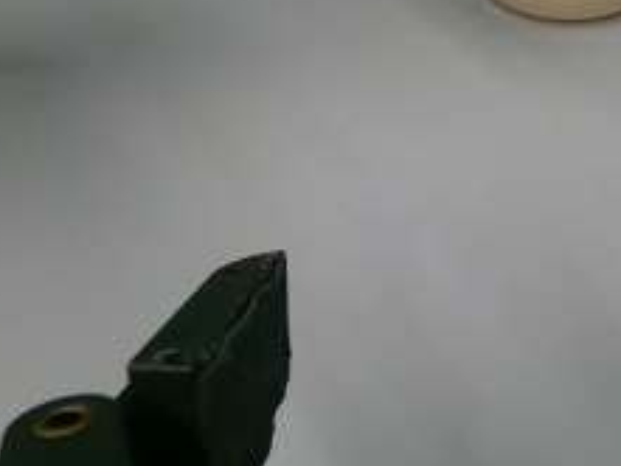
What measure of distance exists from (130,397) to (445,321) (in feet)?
0.48

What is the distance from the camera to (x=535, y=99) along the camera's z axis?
26.2 centimetres

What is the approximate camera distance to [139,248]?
25.7 centimetres

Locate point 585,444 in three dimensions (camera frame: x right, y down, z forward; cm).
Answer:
(7.9, 6.1, 16.4)

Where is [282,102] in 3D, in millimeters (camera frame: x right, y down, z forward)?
(-12, -62, 299)

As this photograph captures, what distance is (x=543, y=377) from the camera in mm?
180

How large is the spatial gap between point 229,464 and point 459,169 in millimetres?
191

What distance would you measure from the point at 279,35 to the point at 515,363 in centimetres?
22.7

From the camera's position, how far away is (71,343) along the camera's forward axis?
0.23 m

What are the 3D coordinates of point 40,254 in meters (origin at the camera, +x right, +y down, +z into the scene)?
(-0.106, 0.009, 0.267)

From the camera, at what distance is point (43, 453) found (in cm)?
6.7

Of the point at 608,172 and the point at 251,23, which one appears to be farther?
the point at 251,23

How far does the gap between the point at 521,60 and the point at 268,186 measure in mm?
135

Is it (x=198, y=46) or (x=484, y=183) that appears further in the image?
(x=198, y=46)

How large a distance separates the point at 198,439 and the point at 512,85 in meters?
0.24

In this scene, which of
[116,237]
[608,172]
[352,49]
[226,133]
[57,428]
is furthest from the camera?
[352,49]

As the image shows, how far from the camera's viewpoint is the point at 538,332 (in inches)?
7.50

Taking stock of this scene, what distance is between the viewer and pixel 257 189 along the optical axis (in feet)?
0.86

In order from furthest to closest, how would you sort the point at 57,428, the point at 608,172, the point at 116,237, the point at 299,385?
the point at 116,237
the point at 608,172
the point at 299,385
the point at 57,428

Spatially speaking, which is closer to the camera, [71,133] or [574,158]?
[574,158]

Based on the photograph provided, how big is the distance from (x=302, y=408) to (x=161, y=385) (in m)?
0.13

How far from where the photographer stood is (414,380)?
191 millimetres

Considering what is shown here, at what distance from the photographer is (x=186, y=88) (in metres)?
0.32
